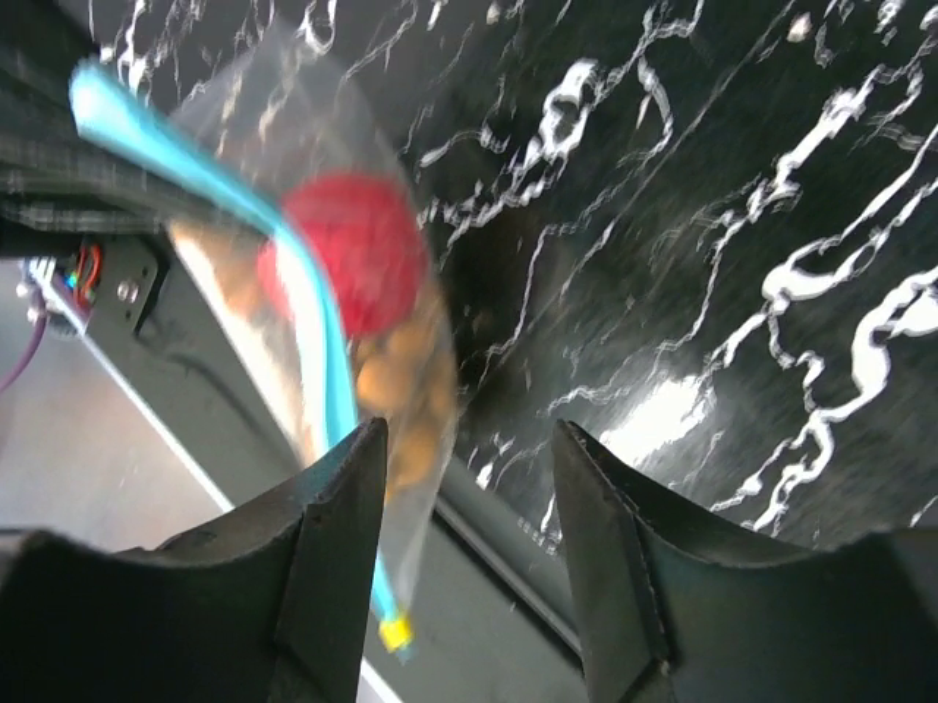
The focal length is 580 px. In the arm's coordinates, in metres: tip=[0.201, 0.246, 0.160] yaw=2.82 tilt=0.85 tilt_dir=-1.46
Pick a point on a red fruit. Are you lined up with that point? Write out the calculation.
Red fruit: pixel (353, 218)
Where the gripper would land if lowered vertically: (604, 363)
Offset right in the picture ≈ -0.067 m
Offset up in the picture ≈ 0.063 m
Picture right, in the arm's axes = (cos(yaw), sin(yaw)) = (cos(2.82), sin(2.82)) = (-0.949, 0.316)
Picture up, in the arm's axes = (-sin(yaw), cos(yaw)) = (-0.316, -0.949)
Move = offset right · picture right + offset up · picture up = -0.067 · (-0.949, 0.316) + 0.063 · (-0.316, -0.949) = (0.044, -0.081) m
New position = tip + move = (0.201, 0.246) + (0.044, -0.081) = (0.245, 0.165) m
Length of the move = √(0.044² + (-0.081)²) = 0.092 m
Lined up (within 0.02 m)? 0.092 ≥ 0.02, so no
